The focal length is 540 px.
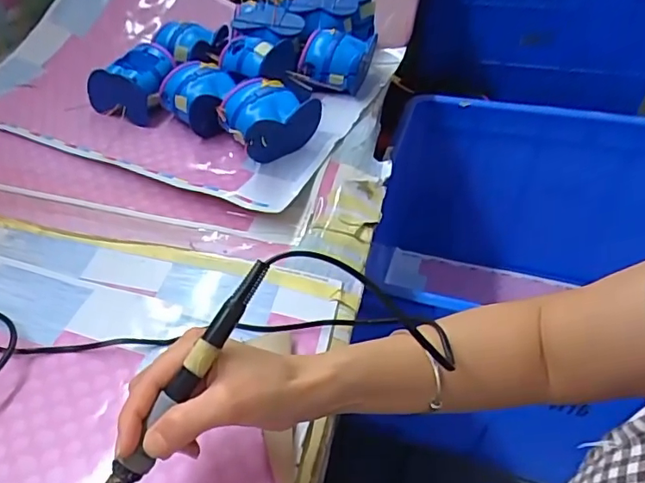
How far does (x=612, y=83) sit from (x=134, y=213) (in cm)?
136.9

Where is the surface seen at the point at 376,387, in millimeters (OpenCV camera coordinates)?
(34, 96, 352)

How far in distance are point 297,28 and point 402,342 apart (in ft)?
1.607

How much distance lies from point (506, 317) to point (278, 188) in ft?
0.893

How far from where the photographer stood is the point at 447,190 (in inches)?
41.62

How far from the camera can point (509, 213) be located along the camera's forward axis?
1.091m

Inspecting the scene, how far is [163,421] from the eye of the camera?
27.9 centimetres

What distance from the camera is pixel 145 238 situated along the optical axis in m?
0.529

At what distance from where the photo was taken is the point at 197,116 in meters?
0.612

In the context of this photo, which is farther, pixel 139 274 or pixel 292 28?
pixel 292 28

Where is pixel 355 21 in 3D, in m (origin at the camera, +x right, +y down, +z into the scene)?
(0.042, -0.315, 0.809)

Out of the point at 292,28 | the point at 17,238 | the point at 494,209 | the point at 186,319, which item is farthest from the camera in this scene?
the point at 494,209

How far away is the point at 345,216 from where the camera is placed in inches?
22.51

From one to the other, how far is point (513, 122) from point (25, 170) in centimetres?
79.4

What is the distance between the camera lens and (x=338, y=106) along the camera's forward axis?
0.686 metres

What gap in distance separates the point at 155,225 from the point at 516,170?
2.355ft

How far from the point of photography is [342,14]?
757mm

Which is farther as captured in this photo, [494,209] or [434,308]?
[494,209]

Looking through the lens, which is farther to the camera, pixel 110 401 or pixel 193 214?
pixel 193 214

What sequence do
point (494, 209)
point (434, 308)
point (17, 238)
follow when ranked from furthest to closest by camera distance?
point (494, 209) > point (434, 308) > point (17, 238)

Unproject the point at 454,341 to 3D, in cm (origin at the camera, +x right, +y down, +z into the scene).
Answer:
(8.9, 7.0, 38.4)

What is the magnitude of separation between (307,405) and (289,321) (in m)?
0.144

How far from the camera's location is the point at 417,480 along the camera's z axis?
0.919 metres
